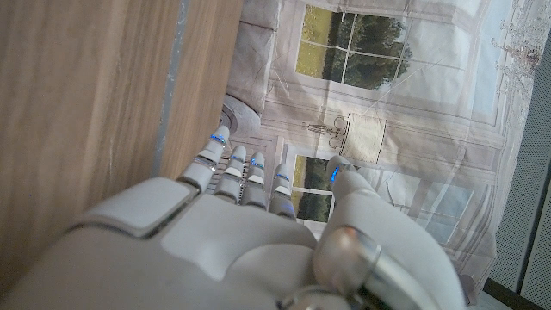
What's the 3D distance the surface at x=253, y=147 to the surface at x=294, y=162?
Estimated: 0.117 m.
I need to know if the surface at x=61, y=225 is closer than 0.048 m to the camera. (yes/no)
no
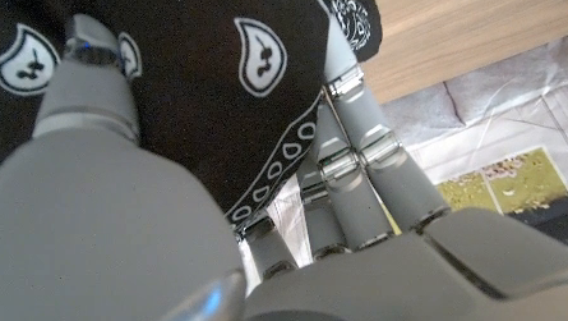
What's the 3D distance the surface at x=527, y=82 to the surface at x=549, y=117?
Estimated: 0.056 m.
I need to know if the surface at x=246, y=44 is closer than 0.03 m to the camera. (yes/no)
no
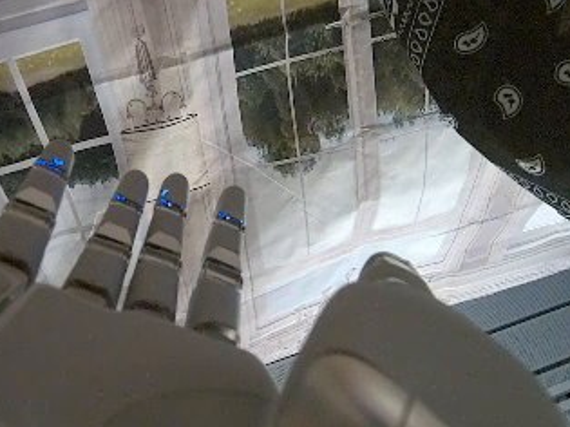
What's the 3D distance the surface at x=129, y=87 to the surface at x=250, y=270?
Estimated: 0.325 m.
I need to know if the surface at x=178, y=109 is closer than 1 m to the camera. (yes/no)
yes
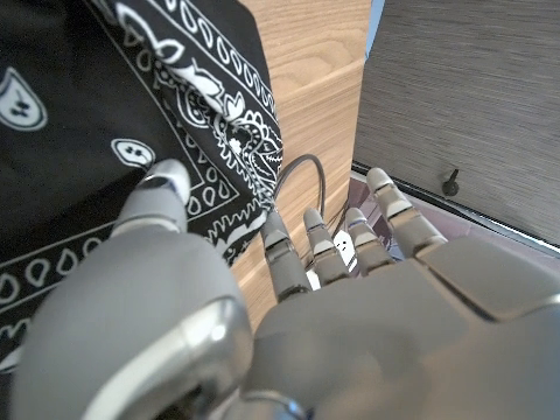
What's the 3D distance the surface at x=527, y=132 to the surface at x=86, y=43?
Estimated: 1.407 m.
I need to know if the surface at x=471, y=193 is closer than 2 m to the camera. (yes/no)
yes
